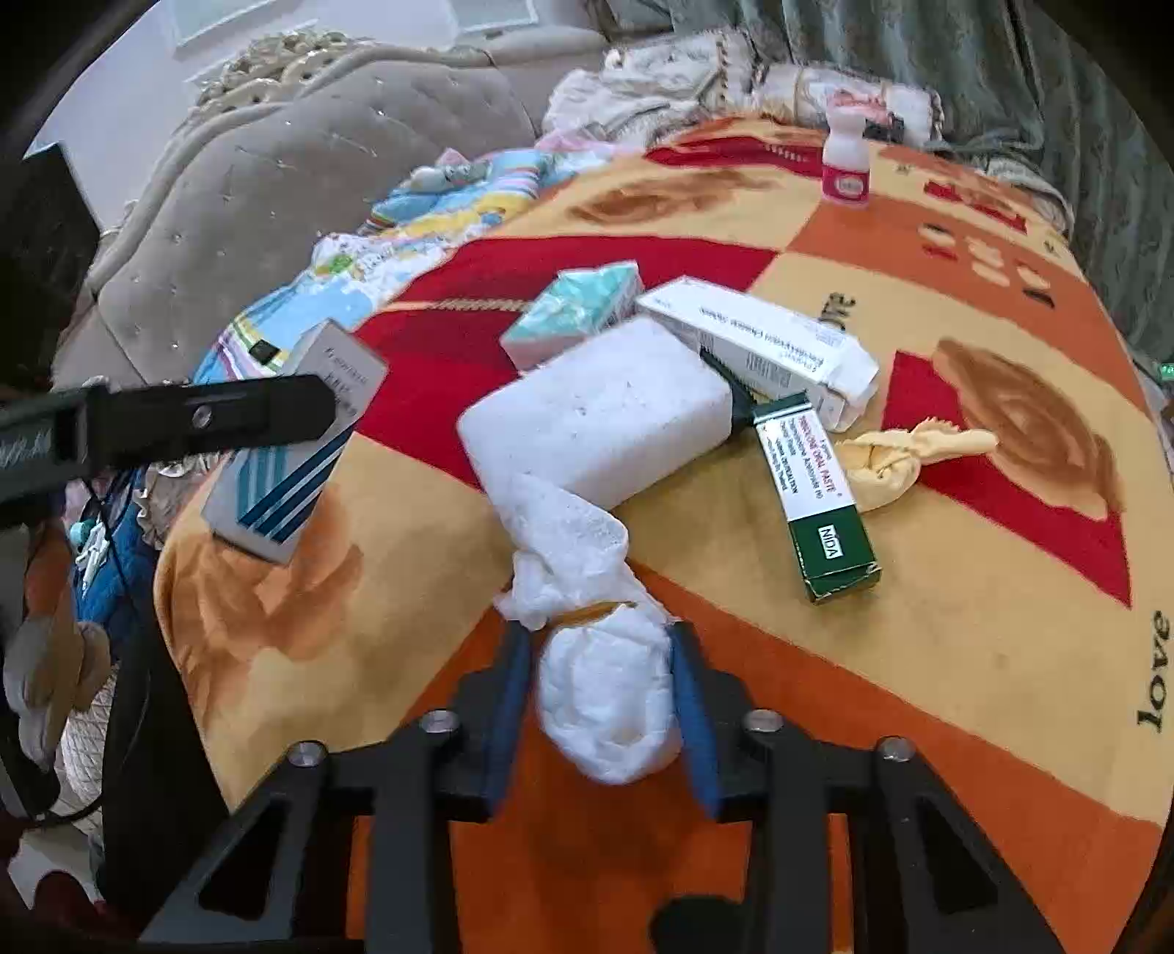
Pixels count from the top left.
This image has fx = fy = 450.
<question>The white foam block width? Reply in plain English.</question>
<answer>Just about 84 millimeters.</answer>
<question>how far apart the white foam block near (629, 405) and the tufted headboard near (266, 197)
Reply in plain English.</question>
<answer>The distance is about 1209 millimeters.</answer>
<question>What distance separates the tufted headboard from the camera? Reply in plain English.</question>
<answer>The tufted headboard sits about 663 millimeters away.</answer>
